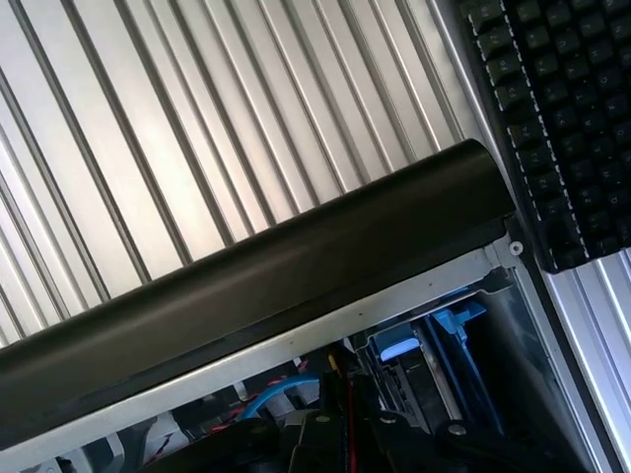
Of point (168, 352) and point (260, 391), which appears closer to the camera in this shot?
point (168, 352)

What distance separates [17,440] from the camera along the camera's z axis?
156 millimetres

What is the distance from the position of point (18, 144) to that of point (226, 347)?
304 millimetres

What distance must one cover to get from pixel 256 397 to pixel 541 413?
0.139 meters

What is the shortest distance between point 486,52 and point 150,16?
0.860 ft

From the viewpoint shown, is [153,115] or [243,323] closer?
[243,323]

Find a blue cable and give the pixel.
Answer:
(278, 385)

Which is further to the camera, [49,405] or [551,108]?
[551,108]

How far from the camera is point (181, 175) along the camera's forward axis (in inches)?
12.56

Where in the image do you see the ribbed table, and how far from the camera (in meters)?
(198, 129), 0.316 meters

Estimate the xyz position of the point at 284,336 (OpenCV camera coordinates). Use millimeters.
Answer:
(-11, 36, 147)

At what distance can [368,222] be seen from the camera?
0.142m

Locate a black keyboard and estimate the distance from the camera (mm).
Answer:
[562, 129], 268 mm

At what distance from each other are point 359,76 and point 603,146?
18.2 centimetres

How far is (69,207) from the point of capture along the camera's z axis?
326mm

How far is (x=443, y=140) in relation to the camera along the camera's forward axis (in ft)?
0.999

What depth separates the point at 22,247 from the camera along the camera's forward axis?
330mm

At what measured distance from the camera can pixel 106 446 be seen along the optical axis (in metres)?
0.177

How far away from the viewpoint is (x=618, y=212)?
271mm

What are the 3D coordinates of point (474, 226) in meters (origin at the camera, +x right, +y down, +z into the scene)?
(0.058, -0.005, 0.140)
